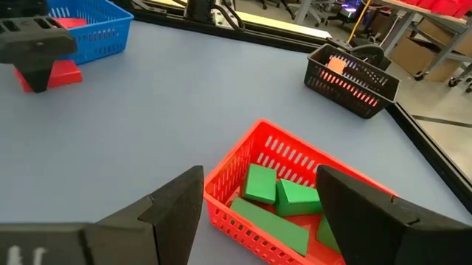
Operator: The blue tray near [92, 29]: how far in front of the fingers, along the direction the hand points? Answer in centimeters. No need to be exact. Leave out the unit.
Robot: 23
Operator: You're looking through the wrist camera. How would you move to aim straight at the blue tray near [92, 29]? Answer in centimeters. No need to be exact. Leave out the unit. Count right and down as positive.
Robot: [-19, -7]
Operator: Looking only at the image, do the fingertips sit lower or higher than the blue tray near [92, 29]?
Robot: lower
